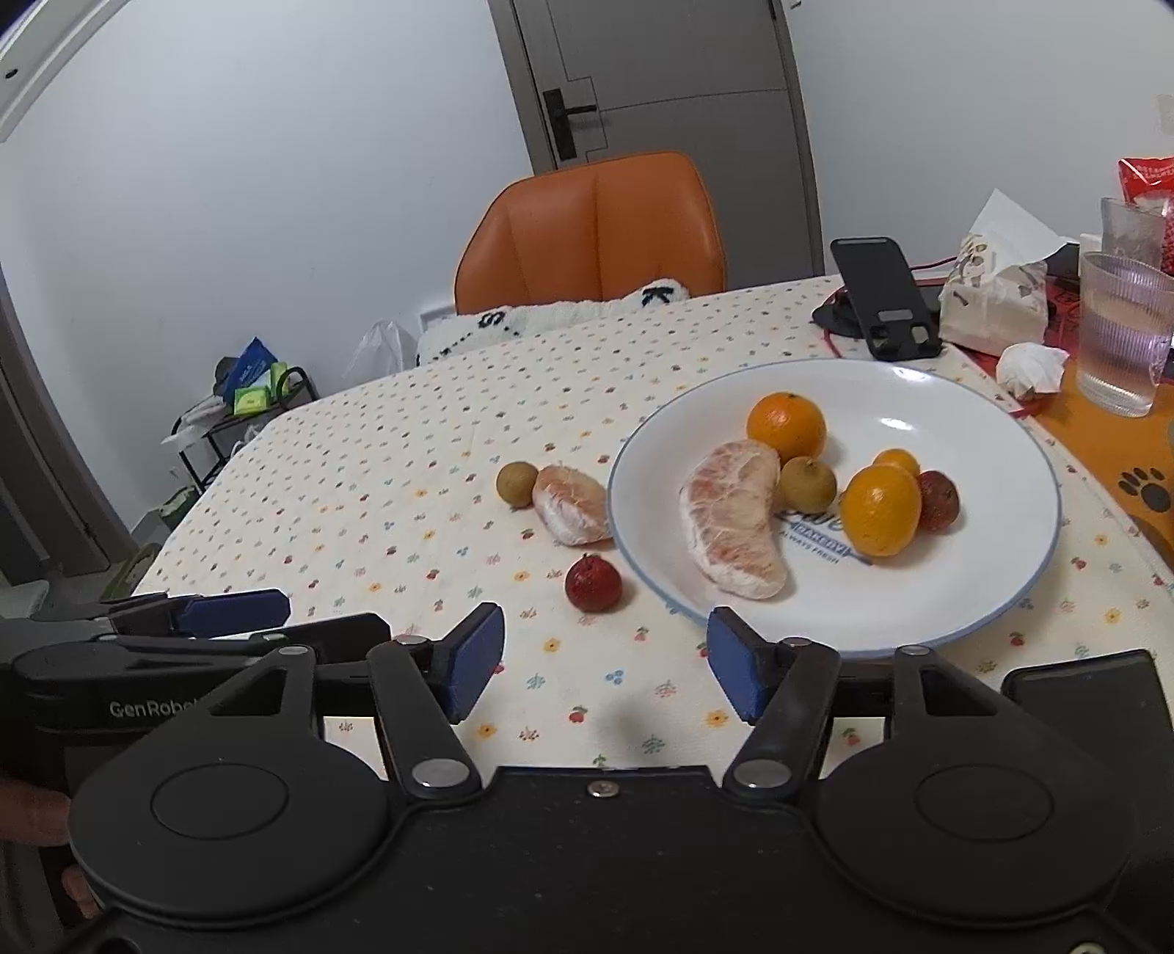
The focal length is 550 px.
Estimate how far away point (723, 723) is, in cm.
18.0
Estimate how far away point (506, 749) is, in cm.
19.0
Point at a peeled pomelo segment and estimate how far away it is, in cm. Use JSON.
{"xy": [573, 507], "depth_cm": 27.0}
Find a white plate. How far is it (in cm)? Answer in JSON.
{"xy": [954, 412], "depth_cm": 24.5}
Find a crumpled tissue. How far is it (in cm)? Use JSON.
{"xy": [1032, 368], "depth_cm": 26.4}
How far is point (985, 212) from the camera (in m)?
0.367
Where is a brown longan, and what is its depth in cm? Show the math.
Location: (518, 483)
Endpoints: (510, 508), (520, 461)
Size in the image = sqrt((520 - 510)**2 + (508 - 461)**2) = 48 px
Physical size ~ 2.8 cm
Depth = focal length * physical size / size in the image = 550 * 2.8 / 48 = 32.1 cm
